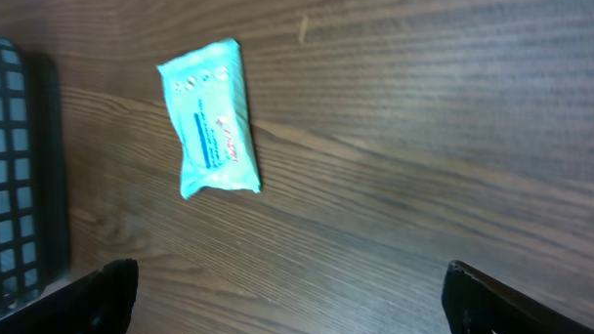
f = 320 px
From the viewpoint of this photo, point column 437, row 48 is 20.8 cm away.
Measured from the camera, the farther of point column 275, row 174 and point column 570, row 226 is point column 275, row 174.
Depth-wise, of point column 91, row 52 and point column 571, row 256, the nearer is point column 571, row 256.
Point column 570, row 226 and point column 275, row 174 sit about 20.1 cm from each other.
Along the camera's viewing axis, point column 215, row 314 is 33.0 cm out.
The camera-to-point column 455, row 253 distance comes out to 21.8 cm.
